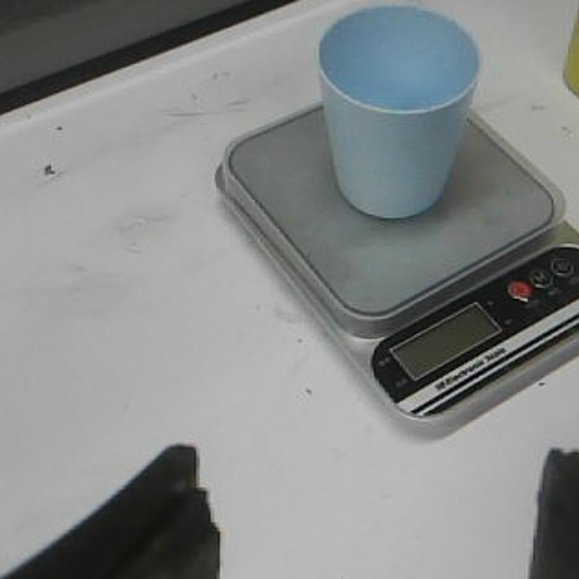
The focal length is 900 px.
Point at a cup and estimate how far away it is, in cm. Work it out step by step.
Position in the image: (398, 66)
Edges: (399, 6), (399, 217)
Size in the image = 217 - 6 = 211 px
Physical size ~ 10.1 cm
Distance from the camera = focal length * physical size / size in the image = 900 * 10.1 / 211 = 43.1 cm
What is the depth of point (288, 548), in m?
0.393
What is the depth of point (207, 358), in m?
0.452
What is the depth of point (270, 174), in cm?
47.8
